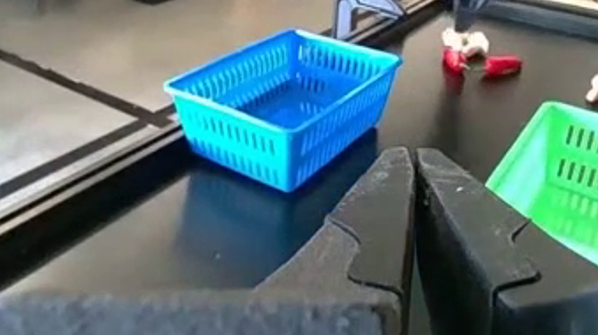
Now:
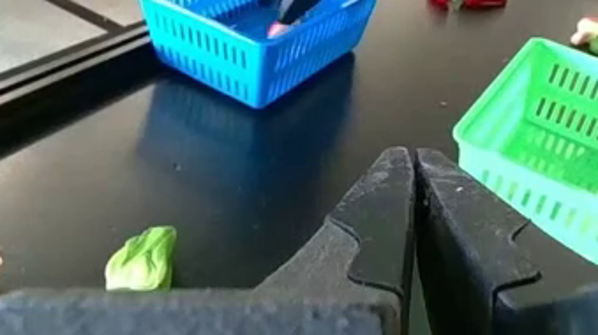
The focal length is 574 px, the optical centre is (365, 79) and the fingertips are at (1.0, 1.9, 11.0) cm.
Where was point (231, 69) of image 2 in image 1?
[261, 157]
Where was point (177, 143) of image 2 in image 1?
[215, 232]
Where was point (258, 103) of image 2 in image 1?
[288, 187]
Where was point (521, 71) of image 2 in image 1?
[537, 135]
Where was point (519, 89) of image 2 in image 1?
[538, 152]
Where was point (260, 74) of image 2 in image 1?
[288, 160]
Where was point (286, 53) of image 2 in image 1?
[311, 137]
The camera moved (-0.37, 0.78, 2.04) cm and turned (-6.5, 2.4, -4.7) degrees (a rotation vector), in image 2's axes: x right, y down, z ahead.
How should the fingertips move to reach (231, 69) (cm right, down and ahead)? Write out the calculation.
Match in image 1: (261, 157)
Lens distortion: small
Corrected for the turn = (261, 157) rotated by (6.5, -2.4, 4.7) degrees = (234, 82)
Disparity in y = 82 - 69 = 13 px
Pixels from centre = 82 - 79 = 3 px
Depth = (focal length * move down - pixels from centre * move ahead) / disparity = (574 * 0.78 - 3 * 2.04) / 13 = (447.72 - 6.12) / 13 = 441.6 / 13 = 34.0 cm
Right of the camera = (x - centre x) * depth / focal length = (231 - 365) * 34.0 / 574 = -7.9 cm
Down from the camera = (y - centre y) * depth / focal length = (69 - 79) * 34.0 / 574 = -0.6 cm
From the fingertips = (right, down, depth) - fingertips = (-7.9, -0.6, 34.0) - (1.0, 1.9, 11.0) = (-8.9, -2.5, 23.0) cm
Between the fingers? no
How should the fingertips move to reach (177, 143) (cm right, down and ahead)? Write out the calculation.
Match in image 1: (215, 232)
Lens distortion: small
Corrected for the turn = (215, 232) rotated by (6.5, -2.4, 4.7) degrees = (183, 152)
Disparity in y = 152 - 143 = 9 px, too small to triangulate
Estimated depth ~ 31.6 cm
Right of the camera = (x - centre x) * depth / focal length = (177 - 365) * 31.6 / 574 = -10.3 cm
Down from the camera = (y - centre y) * depth / focal length = (143 - 79) * 31.6 / 574 = 3.5 cm
From the fingertips = (right, down, depth) - fingertips = (-10.3, 3.5, 31.6) - (1.0, 1.9, 11.0) = (-11.3, 1.6, 20.6) cm
Between the fingers? no
